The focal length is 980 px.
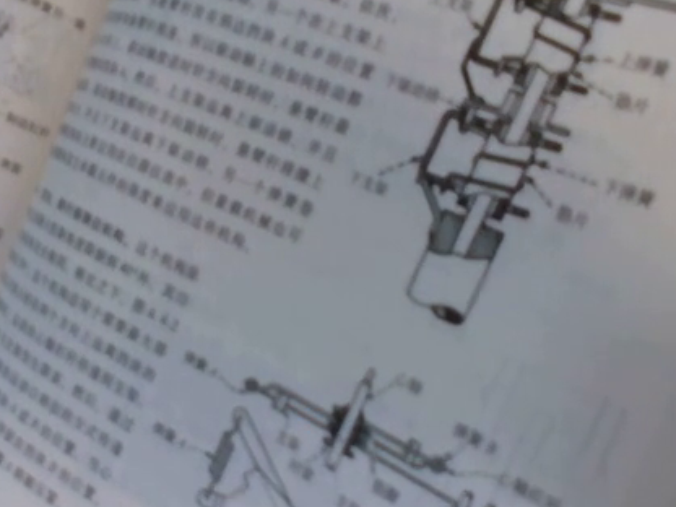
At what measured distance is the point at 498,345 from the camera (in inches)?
5.95

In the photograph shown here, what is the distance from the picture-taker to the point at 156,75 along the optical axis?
195 millimetres

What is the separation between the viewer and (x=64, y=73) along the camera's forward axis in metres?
0.214

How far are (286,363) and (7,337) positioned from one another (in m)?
0.071

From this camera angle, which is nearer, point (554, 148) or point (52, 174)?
point (554, 148)

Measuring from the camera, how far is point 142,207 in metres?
0.188

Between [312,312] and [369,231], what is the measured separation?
1.7 cm

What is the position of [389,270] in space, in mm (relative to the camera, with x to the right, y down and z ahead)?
(8, 3, 161)

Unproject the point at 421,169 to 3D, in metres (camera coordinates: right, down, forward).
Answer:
(0.013, -0.013, 0.163)

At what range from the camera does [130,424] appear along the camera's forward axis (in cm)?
17.9

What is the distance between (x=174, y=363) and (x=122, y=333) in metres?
0.014

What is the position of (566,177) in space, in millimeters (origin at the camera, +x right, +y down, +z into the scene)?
(34, -11, 152)

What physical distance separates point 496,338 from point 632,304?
0.066 ft

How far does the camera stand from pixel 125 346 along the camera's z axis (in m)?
0.183

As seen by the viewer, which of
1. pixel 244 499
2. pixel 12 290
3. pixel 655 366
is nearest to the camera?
pixel 655 366

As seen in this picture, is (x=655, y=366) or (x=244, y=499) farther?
(x=244, y=499)

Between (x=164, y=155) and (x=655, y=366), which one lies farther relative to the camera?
(x=164, y=155)

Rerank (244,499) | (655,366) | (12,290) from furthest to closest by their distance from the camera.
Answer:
(12,290)
(244,499)
(655,366)

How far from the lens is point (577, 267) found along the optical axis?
148mm

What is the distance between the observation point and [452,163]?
6.32 inches

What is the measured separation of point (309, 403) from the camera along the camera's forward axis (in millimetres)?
163
